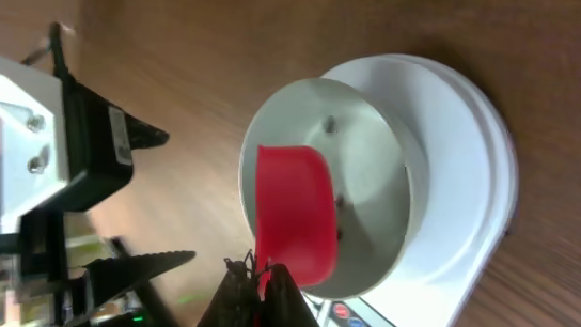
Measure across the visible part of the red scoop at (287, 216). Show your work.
True size: about 3.0 cm
Edge pixels: (256, 216), (335, 216)
Size in the image = 335 - 256 = 79 px
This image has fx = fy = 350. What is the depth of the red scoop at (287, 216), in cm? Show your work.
Depth = focal length * true size / size in the image = 350 * 3.0 / 79 = 13.3 cm
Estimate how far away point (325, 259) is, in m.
0.126
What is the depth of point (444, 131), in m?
0.180
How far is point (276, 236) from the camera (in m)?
0.126
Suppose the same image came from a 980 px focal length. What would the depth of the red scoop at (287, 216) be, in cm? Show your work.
Depth = focal length * true size / size in the image = 980 * 3.0 / 79 = 37.2 cm
